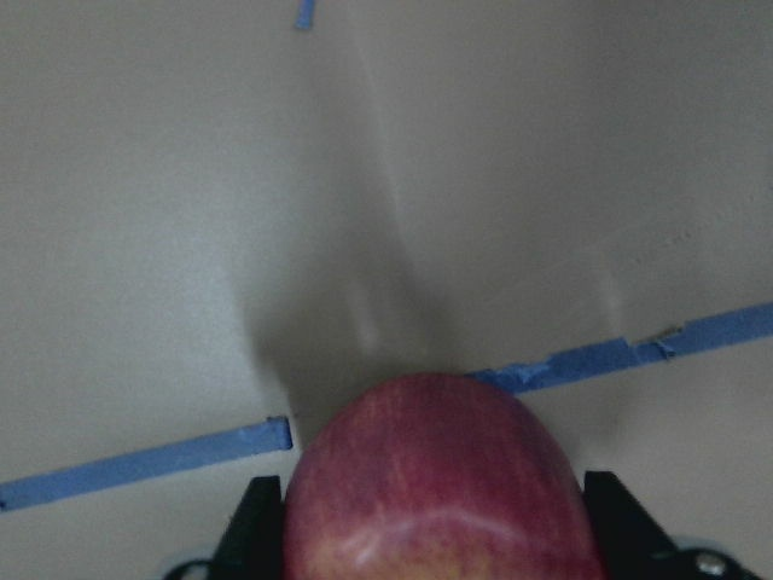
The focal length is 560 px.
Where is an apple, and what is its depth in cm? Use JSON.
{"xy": [436, 477], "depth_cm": 12.4}
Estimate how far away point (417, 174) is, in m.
0.137
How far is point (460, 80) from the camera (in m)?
0.130
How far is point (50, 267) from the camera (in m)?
0.146
